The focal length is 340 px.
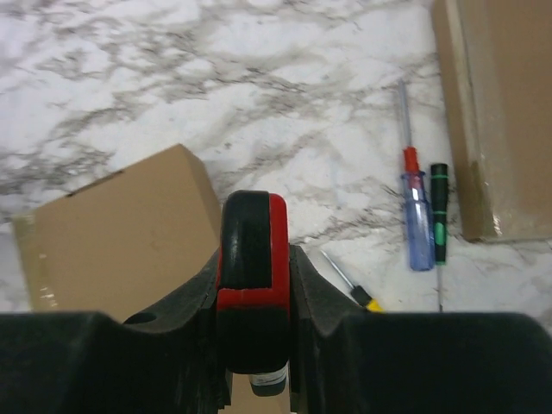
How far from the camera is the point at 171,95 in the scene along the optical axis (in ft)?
1.27

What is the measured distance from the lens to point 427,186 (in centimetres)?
33.9

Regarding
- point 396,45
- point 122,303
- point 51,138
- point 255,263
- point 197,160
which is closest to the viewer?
point 255,263

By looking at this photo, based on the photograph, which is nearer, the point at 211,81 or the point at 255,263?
the point at 255,263

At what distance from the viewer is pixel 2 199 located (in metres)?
0.39

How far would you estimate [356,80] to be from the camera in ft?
1.20

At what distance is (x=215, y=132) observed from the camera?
1.232 feet

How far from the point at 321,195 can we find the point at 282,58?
16.4 cm

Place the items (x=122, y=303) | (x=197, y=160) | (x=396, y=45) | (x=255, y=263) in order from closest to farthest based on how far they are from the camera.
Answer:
(x=255, y=263)
(x=122, y=303)
(x=197, y=160)
(x=396, y=45)

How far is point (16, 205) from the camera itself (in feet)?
1.28

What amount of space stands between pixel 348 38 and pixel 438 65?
0.10 meters

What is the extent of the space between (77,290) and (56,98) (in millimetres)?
248

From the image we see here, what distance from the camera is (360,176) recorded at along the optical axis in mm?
350

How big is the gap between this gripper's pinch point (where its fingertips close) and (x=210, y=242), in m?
0.15

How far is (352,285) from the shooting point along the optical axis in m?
0.33

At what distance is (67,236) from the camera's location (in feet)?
1.01

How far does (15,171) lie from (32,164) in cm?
2.3

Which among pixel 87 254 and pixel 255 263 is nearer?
pixel 255 263

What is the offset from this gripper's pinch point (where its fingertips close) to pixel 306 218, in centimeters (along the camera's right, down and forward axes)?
(3.5, -1.0, 20.1)

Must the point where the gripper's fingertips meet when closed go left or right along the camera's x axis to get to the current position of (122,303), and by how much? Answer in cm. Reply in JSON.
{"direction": "left", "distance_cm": 13.1}

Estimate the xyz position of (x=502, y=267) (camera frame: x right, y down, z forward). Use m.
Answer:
(0.216, 0.056, 0.322)

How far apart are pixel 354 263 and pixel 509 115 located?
18.8 cm

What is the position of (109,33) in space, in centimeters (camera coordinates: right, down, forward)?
(-20.9, -21.7, 41.1)

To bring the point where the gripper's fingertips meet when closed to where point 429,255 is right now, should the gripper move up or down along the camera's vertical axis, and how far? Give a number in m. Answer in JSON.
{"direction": "down", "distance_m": 0.024}

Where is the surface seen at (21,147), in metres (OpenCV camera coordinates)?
(-0.309, -0.074, 0.400)

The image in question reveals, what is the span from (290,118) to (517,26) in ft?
0.72

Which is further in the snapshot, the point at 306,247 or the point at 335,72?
the point at 335,72
